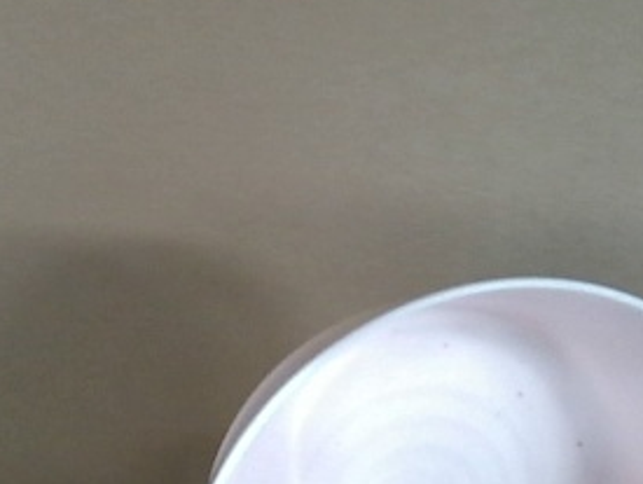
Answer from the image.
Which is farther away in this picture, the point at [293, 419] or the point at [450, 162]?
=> My answer is the point at [450, 162].
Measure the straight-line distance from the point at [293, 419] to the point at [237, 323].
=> ~8.9 cm
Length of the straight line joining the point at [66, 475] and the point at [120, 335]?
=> My estimate is 4.8 cm.
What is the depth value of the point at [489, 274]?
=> I'd estimate 30.3 cm.
